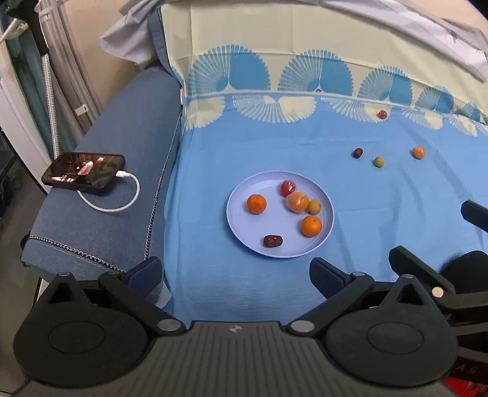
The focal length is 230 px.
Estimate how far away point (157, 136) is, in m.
0.458
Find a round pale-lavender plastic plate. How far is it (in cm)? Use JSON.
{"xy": [249, 228], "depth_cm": 40.6}
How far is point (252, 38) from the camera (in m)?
0.558
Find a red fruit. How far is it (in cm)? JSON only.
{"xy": [288, 186], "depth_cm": 43.8}
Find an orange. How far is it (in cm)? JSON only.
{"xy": [310, 223], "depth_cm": 37.7}
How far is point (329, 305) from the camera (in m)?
0.069
